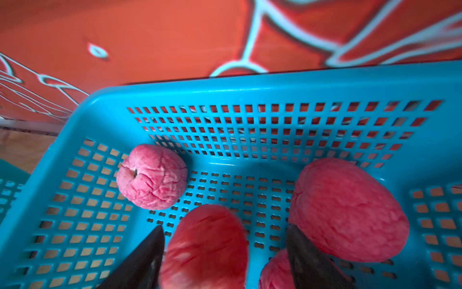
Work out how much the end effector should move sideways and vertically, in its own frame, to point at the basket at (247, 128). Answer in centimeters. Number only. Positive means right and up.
[2.0, 2.9]
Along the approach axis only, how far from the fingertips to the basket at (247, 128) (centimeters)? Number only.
8.0
